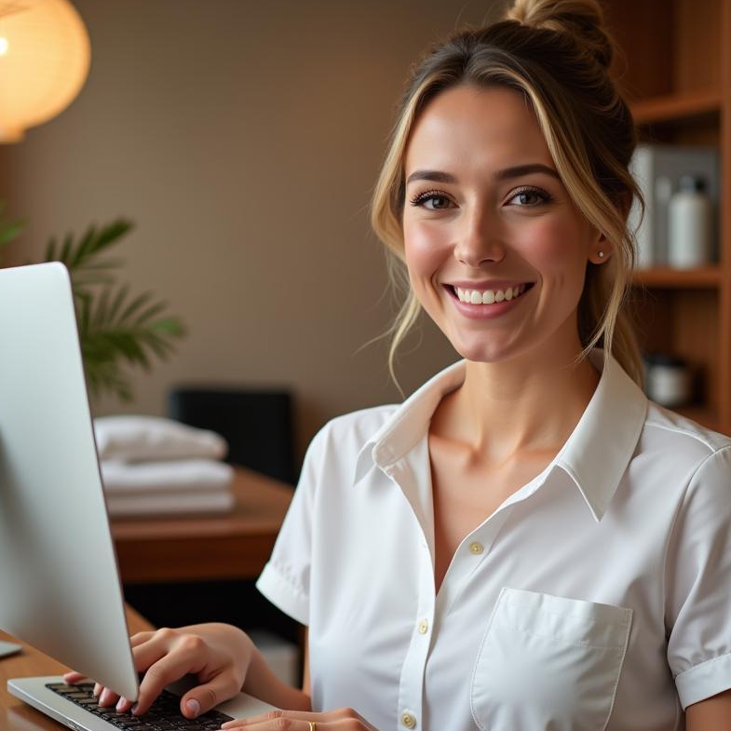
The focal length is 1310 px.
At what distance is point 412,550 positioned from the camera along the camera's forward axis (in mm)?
1463

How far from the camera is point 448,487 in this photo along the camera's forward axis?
1514 mm

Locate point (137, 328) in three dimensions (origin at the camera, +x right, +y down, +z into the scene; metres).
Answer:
(-0.46, -0.08, 2.65)

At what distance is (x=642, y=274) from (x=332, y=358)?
131cm

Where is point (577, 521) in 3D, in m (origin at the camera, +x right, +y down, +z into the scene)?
(0.22, 0.16, 1.36)

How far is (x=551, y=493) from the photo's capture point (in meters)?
1.38

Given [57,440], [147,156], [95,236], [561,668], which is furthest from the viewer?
[147,156]

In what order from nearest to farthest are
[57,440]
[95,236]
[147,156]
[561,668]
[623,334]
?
[57,440] → [561,668] → [623,334] → [95,236] → [147,156]

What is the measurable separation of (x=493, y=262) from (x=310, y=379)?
3276 mm

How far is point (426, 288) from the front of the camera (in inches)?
58.6

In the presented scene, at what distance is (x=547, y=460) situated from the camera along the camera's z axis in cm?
146

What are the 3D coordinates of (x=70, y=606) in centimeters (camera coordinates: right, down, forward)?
(-26, 21, 114)

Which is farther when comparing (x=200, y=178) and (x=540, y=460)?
(x=200, y=178)

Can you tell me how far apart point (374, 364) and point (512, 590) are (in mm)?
3407

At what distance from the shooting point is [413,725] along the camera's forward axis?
138 centimetres

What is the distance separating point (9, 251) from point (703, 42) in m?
2.31

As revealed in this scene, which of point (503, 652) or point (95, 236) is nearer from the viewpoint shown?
point (503, 652)

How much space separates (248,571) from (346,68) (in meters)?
2.50

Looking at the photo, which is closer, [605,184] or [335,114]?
[605,184]

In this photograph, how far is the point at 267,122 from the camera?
15.0 ft

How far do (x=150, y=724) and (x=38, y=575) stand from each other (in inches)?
6.7

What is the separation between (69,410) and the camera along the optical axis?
3.47 feet

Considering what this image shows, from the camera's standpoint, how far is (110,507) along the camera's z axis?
270 centimetres
